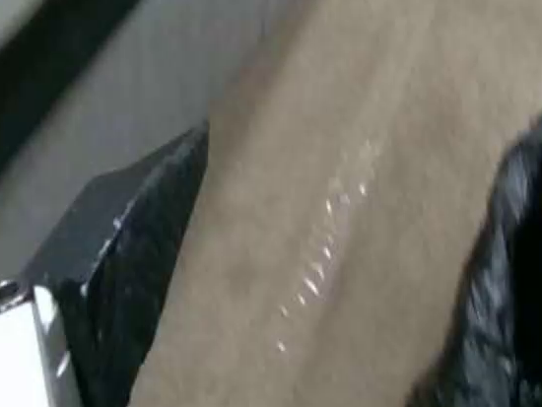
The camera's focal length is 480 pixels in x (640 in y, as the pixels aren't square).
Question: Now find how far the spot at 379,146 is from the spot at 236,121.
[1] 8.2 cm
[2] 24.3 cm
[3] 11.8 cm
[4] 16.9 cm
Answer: 4

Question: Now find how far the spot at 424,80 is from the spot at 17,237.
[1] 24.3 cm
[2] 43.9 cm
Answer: 2

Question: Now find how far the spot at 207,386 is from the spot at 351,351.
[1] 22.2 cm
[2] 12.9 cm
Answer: 2

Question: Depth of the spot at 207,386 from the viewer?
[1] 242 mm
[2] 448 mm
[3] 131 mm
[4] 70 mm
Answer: 2

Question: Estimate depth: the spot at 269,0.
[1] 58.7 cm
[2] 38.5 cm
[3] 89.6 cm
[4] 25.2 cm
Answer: 1

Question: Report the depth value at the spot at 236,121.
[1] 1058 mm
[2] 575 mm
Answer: 2

